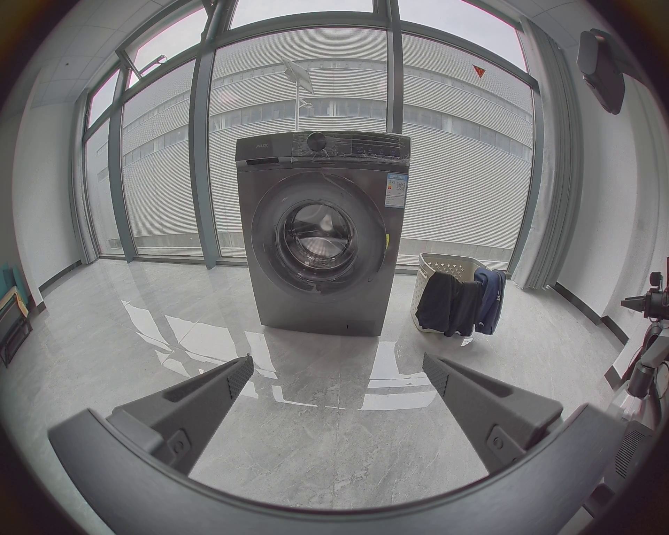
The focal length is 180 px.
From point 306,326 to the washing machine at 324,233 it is 44.8 cm.
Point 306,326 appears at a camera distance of 82.2 cm.
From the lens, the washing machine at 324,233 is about 64.0 cm away.
